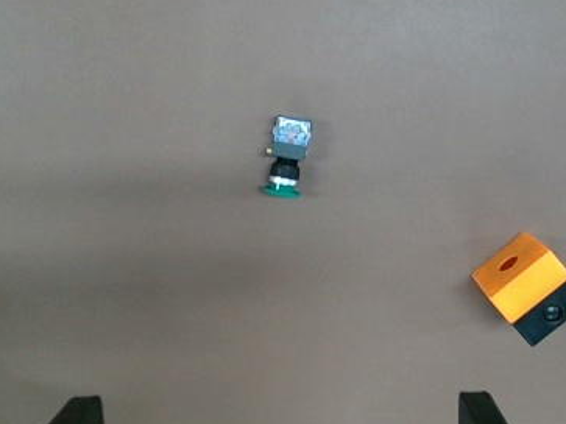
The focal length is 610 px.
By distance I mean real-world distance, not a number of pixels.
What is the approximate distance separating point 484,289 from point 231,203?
265 millimetres

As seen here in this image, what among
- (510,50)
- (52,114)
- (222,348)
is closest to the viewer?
(510,50)

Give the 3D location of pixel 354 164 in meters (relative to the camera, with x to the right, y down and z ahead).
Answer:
(0.073, -0.048, 0.606)

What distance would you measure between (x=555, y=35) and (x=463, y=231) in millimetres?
214

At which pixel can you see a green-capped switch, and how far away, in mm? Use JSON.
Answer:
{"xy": [284, 159], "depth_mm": 590}

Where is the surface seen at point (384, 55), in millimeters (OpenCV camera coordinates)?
(100, -154, 580)

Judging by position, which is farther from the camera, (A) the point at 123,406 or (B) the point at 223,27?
(A) the point at 123,406

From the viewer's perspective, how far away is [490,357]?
0.640m

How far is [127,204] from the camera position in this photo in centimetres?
63.2

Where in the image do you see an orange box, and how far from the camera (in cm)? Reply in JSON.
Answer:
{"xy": [527, 286], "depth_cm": 54.2}

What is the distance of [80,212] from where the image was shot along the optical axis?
63.7 cm

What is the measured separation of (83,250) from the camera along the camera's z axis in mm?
646

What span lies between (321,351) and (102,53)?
381 mm

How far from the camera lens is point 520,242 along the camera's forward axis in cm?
59.7

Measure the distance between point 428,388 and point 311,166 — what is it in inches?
10.80

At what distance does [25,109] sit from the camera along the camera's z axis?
618mm

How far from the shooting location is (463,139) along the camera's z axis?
23.31 inches

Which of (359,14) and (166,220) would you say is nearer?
(359,14)

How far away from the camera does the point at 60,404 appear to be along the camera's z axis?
2.250 feet
